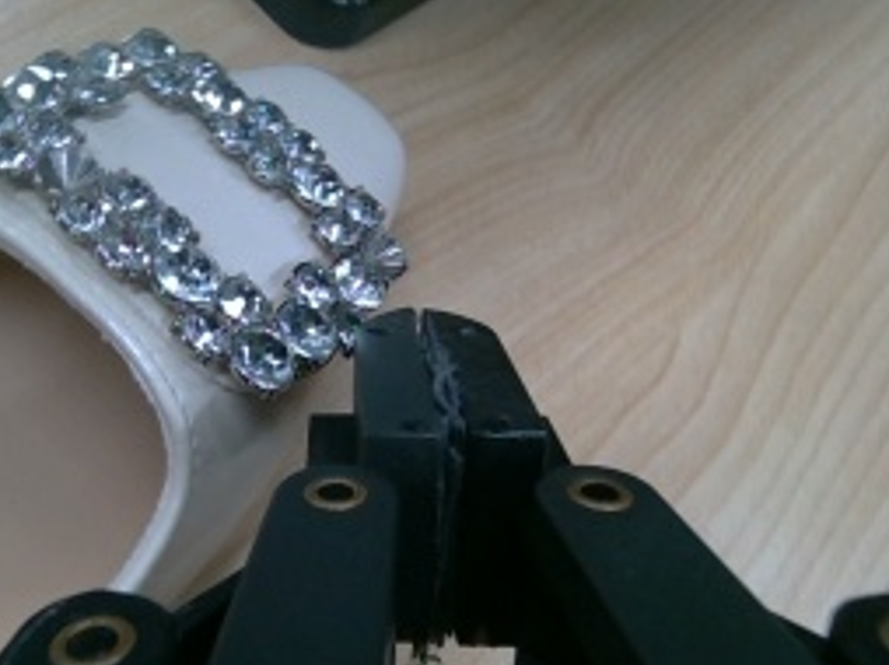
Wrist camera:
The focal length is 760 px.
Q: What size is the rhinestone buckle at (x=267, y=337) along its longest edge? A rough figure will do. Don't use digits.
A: fifty-eight millimetres
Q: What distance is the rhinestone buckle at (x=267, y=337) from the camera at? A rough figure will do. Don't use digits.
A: ninety-six millimetres
